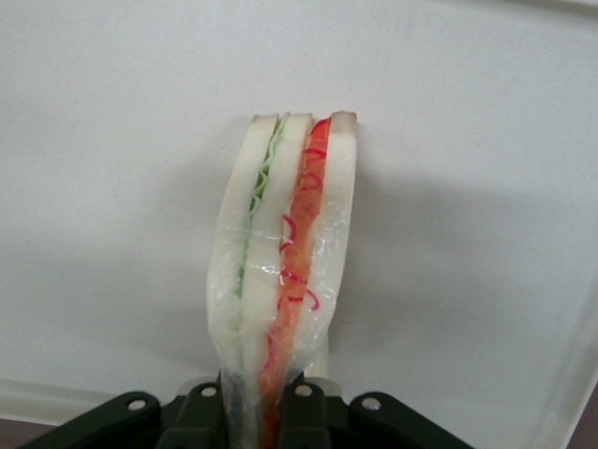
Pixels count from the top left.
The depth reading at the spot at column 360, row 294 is 219 mm.
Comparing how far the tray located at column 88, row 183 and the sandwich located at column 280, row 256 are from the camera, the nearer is the sandwich.
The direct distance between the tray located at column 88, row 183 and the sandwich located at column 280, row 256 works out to 128 mm.
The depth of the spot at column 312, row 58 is 186 mm.
